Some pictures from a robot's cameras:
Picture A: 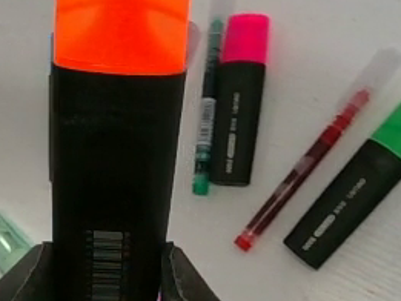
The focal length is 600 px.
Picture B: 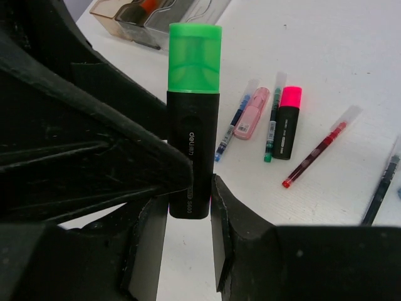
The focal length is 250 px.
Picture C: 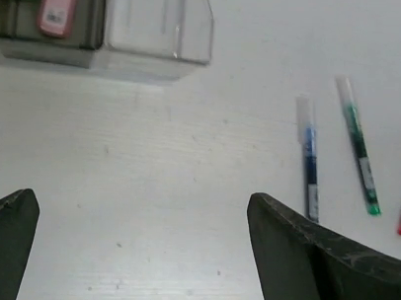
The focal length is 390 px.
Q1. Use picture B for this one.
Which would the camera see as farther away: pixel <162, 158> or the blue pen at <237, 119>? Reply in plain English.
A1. Depth comparison of pixel <162, 158> and the blue pen at <237, 119>: the farther is the blue pen at <237, 119>.

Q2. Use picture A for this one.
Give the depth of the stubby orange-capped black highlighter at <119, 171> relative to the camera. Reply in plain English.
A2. The z-distance from the camera to the stubby orange-capped black highlighter at <119, 171> is 125 mm.

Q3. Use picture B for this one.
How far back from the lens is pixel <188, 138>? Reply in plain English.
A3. From where the picture was taken, pixel <188, 138> is about 128 mm away.

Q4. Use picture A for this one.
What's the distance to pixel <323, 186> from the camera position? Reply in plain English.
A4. The photo places pixel <323, 186> at a depth of 344 mm.

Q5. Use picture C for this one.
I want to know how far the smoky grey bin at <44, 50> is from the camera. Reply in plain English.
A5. The camera is separated from the smoky grey bin at <44, 50> by 272 mm.

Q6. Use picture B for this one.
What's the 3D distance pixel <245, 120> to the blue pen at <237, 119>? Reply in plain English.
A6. The segment joining pixel <245, 120> and the blue pen at <237, 119> has a length of 16 mm.

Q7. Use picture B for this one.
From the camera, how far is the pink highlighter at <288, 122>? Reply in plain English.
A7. The pink highlighter at <288, 122> lies at roughly 330 mm from the camera.

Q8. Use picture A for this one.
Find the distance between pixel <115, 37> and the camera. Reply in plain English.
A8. The camera sees pixel <115, 37> at a depth of 115 mm.

